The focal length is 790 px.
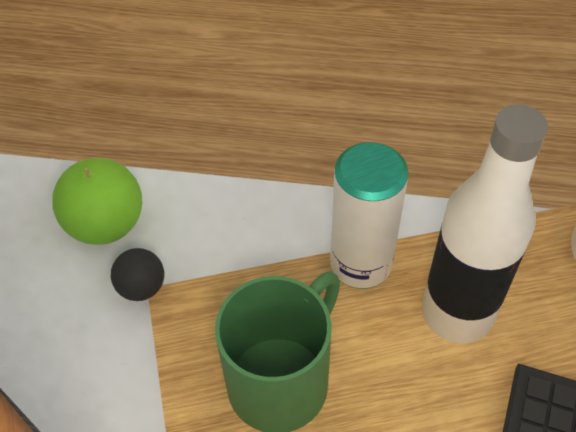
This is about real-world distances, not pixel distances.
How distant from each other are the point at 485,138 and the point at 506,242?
1346mm

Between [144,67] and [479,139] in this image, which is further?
[144,67]

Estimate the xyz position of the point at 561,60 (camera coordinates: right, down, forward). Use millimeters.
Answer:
(675, -384, 1947)

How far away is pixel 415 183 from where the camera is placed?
1740 millimetres

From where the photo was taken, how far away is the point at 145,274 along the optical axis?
629 millimetres

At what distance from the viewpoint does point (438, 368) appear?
620 mm

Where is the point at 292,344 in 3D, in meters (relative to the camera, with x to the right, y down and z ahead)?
(0.004, 0.102, 0.630)

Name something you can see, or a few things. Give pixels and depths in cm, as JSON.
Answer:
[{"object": "mug", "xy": [277, 345], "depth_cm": 62.9}, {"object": "bottle", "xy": [485, 231], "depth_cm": 51.1}, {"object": "ball", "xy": [137, 274], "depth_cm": 62.7}, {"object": "can", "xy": [366, 213], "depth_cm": 56.7}]

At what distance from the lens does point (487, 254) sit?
20.54 inches

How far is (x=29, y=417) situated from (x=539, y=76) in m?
1.617

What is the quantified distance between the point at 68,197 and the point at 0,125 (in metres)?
1.326

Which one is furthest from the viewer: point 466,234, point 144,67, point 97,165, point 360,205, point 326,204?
point 144,67

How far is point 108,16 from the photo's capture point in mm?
2065

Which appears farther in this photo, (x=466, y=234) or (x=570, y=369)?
(x=570, y=369)

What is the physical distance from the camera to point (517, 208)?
1.640ft

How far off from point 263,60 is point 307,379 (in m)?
1.521

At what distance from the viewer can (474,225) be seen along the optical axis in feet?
1.682

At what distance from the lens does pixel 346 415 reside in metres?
0.600
